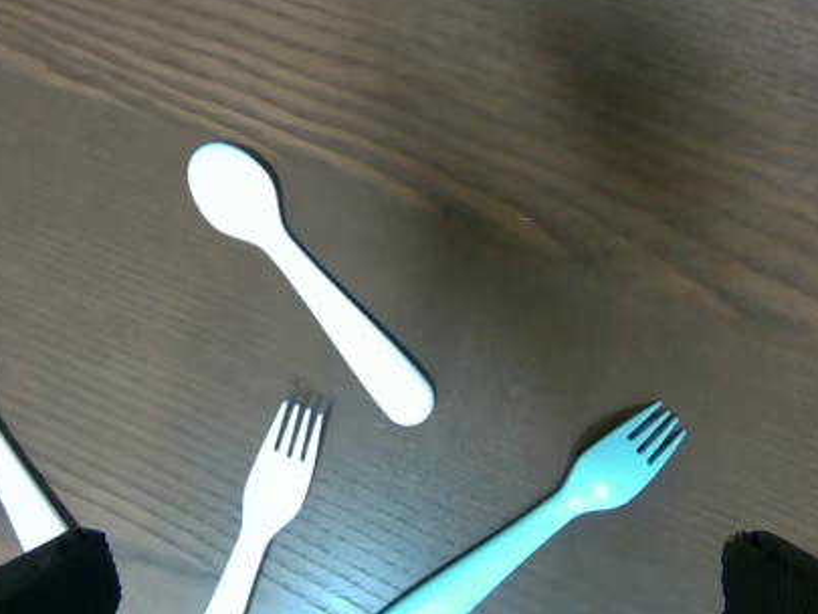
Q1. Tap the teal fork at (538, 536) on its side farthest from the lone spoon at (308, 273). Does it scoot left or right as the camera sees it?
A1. left

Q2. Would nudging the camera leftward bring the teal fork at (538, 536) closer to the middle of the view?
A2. no

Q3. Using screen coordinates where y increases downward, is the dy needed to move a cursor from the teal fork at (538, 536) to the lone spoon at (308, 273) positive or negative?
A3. negative

